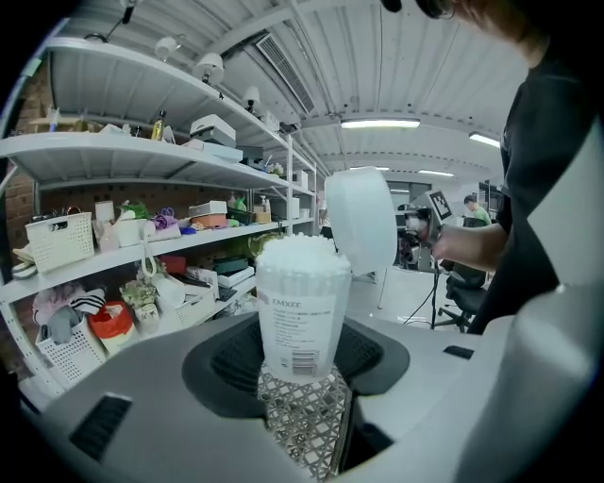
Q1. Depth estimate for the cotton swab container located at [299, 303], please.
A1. 6.5 cm.

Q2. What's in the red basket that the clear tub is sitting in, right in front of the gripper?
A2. The clear tub isn't in a red basket; it's held upright at the dark gripper in front of the camera.

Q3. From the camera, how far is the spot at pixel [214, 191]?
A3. 127.0 cm.

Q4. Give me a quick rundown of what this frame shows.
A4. A wrist-camera view of a gripper at a clear tub full of white cotton-tipped items with a round lid beside its top, in a workshop with cluttered white shelves on the left and a person in black on the right.

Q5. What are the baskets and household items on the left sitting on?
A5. White shelves

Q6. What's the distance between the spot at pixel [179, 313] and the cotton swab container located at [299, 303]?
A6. 71.5 cm.

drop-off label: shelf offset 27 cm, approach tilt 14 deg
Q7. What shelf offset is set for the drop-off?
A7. The shelf offset is set to 27 cm.

